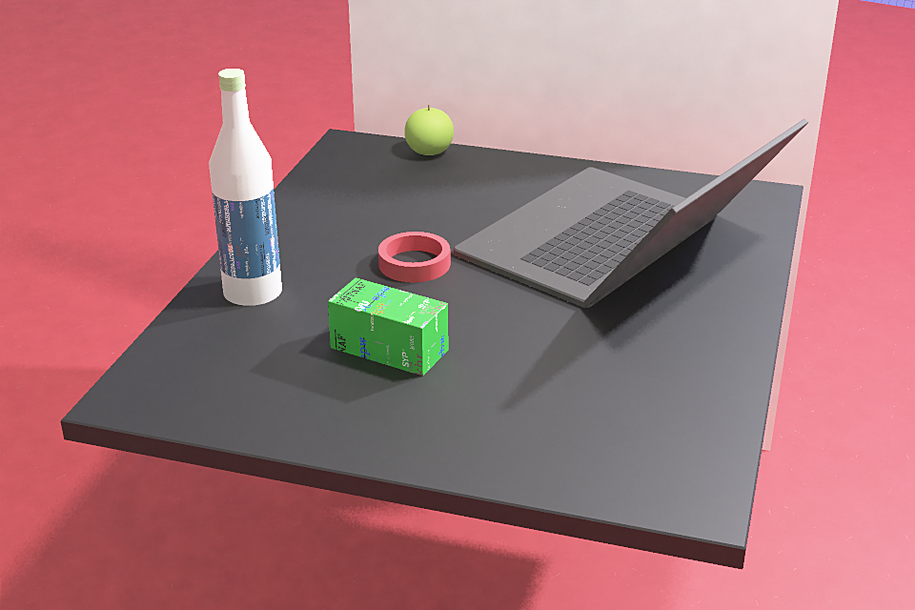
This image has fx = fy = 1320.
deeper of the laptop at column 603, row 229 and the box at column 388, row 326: the laptop
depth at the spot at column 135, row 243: 10 feet
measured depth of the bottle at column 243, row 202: 5 feet
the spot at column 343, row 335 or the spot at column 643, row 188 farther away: the spot at column 643, row 188
